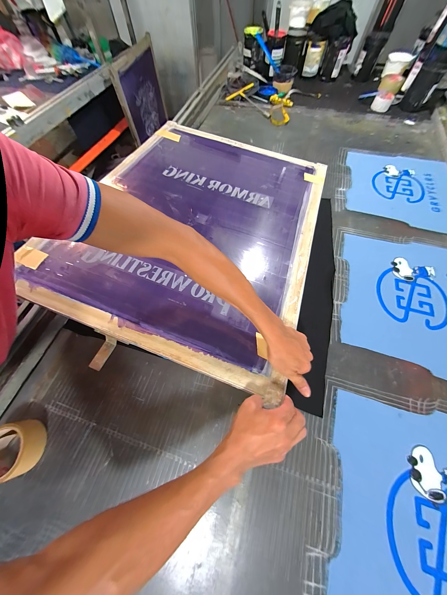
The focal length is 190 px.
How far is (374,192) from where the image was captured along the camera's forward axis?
2.280ft

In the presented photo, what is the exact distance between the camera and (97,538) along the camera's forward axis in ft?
0.699

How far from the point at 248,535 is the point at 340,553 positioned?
0.157 metres

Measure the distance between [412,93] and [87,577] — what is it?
1.779m

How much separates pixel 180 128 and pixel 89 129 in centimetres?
78.6

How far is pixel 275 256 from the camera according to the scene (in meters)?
0.513

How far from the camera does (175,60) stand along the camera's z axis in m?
1.814

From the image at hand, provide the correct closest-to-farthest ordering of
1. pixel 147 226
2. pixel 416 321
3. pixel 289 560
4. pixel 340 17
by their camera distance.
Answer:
pixel 147 226, pixel 289 560, pixel 416 321, pixel 340 17

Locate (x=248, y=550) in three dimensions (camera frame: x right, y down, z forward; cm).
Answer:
(4.4, 43.8, 32.4)

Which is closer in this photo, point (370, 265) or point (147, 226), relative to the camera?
point (147, 226)

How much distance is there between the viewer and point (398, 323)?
492 millimetres

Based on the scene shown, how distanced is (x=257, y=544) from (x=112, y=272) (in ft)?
1.969

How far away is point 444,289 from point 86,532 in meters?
0.896

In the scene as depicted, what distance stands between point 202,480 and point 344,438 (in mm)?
316

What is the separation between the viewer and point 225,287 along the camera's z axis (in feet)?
1.068

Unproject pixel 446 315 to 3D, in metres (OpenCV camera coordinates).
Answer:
(0.589, 0.048, 0.495)

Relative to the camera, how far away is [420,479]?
35.7cm

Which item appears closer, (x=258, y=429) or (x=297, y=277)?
(x=258, y=429)

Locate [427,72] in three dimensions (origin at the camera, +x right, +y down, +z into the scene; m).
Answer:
(0.904, -0.996, 0.830)

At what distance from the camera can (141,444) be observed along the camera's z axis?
39.1 cm

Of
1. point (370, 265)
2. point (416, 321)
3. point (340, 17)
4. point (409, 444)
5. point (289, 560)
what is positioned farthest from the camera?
point (340, 17)

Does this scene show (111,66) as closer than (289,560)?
No

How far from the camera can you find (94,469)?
1.230 feet
